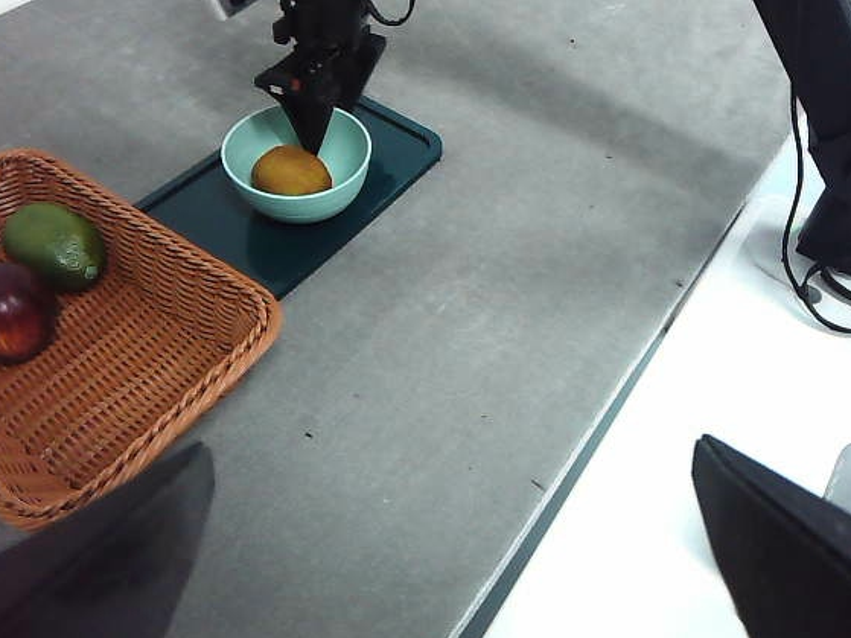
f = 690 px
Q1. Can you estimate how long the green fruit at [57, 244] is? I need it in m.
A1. 0.076

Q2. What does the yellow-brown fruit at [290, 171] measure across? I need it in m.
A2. 0.059

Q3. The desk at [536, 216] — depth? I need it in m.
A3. 0.613

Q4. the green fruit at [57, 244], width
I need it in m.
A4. 0.049

